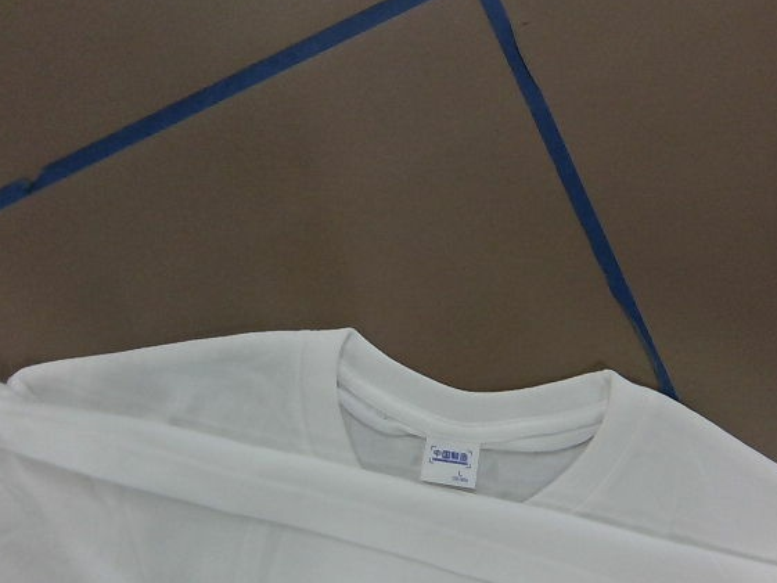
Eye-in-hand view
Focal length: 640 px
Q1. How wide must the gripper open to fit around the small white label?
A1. 3.1 cm

